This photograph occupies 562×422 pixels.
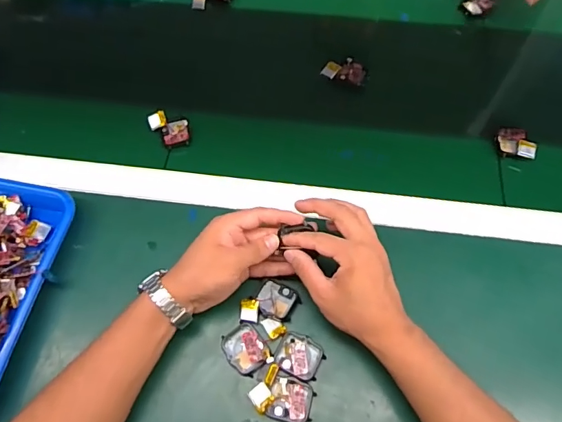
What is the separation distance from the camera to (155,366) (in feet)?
1.413

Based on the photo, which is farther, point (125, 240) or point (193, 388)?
point (125, 240)

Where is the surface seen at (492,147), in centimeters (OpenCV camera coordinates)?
(26.2, -7.8, 55.1)

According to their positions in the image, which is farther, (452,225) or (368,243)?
(452,225)

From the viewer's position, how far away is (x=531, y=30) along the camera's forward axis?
77.2 cm

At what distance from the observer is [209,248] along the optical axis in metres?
0.419

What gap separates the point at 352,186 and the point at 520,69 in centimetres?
44.4

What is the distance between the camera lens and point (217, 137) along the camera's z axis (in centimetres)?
61.3

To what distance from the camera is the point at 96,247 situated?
0.497 metres

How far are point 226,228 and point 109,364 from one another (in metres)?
0.158

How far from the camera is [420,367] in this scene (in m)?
0.374

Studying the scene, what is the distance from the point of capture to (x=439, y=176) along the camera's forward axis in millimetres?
588

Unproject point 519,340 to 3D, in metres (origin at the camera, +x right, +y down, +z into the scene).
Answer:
(0.237, 0.129, 0.444)

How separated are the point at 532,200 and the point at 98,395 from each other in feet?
1.636

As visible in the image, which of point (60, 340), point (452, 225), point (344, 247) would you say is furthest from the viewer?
point (452, 225)

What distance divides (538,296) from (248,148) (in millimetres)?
396

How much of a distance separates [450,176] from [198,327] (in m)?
0.367

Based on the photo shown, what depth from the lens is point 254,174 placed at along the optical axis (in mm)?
636

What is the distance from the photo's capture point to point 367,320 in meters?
0.386

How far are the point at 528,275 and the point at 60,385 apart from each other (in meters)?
0.469

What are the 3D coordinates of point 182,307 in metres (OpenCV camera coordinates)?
(-0.092, 0.090, 0.417)

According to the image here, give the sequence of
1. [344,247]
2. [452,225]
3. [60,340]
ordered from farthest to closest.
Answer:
1. [452,225]
2. [60,340]
3. [344,247]

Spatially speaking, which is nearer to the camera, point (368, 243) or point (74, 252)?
point (368, 243)
